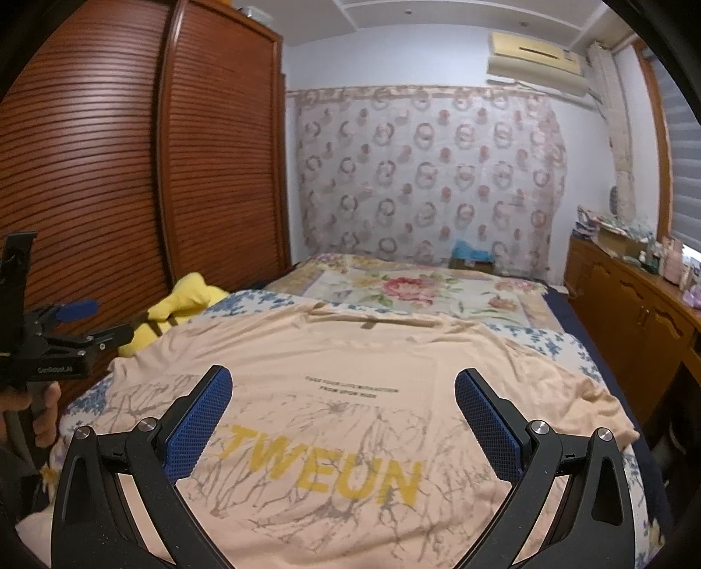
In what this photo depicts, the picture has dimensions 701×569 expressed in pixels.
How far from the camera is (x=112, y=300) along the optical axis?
1.975ft

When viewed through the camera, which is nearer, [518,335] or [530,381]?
[530,381]

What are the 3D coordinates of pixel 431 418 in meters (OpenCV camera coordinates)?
(0.088, 0.128, 0.238)

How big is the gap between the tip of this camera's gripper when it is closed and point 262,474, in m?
0.146

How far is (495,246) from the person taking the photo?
6.052 ft

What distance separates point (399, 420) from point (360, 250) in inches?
82.26

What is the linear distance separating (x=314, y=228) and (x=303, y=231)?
0.115 meters

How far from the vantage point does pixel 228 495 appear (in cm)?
15.6

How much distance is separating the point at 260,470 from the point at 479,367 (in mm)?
274

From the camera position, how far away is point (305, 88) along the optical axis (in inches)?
74.25

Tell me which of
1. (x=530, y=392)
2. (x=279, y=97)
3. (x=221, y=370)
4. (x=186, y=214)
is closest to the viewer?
(x=221, y=370)

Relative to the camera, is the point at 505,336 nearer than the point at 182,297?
Yes

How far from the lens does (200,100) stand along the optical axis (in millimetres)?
722

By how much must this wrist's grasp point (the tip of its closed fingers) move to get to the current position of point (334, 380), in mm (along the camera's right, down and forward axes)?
(-11, 67, 170)

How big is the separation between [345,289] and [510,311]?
0.740 m

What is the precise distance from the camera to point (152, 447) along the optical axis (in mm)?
52

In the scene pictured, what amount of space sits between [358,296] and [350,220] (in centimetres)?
121.6

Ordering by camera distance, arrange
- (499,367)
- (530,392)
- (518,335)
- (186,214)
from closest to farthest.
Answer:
1. (530,392)
2. (499,367)
3. (518,335)
4. (186,214)

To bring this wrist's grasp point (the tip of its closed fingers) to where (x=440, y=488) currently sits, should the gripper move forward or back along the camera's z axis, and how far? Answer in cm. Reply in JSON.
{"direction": "forward", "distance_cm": 3.4}

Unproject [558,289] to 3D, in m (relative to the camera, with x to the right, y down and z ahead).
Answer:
(1.729, -0.001, 1.651)

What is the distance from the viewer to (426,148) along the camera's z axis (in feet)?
5.873

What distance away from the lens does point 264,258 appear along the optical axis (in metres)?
1.308

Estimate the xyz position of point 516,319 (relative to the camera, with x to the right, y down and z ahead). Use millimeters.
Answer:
(700, 118, 924)

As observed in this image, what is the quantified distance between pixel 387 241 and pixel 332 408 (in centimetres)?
201.2

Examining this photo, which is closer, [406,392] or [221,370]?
[221,370]

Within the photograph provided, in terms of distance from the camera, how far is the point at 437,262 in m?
2.085

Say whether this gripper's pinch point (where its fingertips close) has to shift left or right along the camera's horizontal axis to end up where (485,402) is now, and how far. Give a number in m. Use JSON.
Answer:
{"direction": "right", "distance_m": 0.050}
